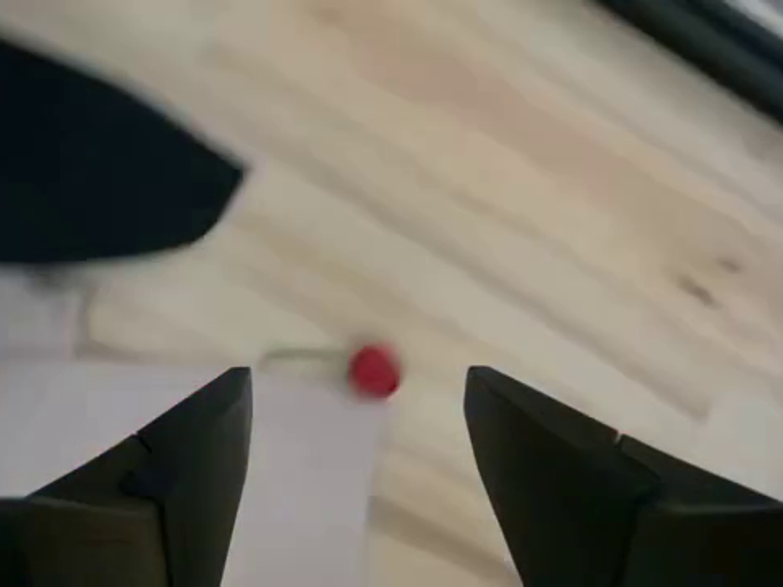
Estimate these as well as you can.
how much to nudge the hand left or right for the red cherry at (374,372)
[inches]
right 0.6 inches
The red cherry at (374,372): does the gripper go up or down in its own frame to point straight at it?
down
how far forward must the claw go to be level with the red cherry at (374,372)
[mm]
124 millimeters
